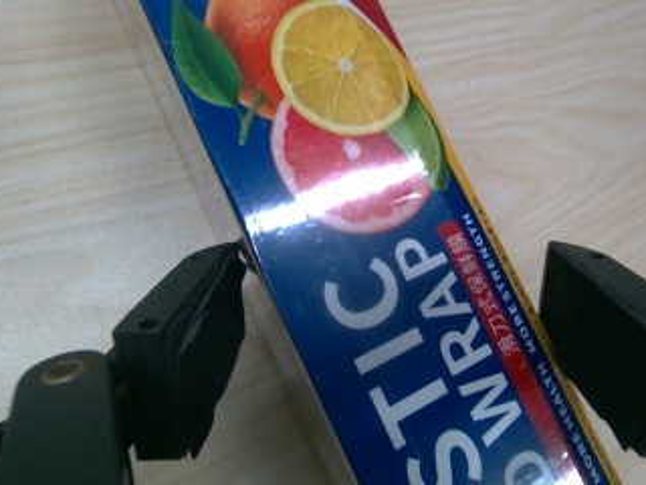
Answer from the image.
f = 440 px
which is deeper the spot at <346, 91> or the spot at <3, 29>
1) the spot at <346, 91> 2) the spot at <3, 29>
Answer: 2)
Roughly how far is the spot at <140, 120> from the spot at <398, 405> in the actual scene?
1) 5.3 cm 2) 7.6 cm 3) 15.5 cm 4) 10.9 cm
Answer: 4)
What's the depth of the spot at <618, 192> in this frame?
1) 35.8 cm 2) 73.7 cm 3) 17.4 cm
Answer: 3)
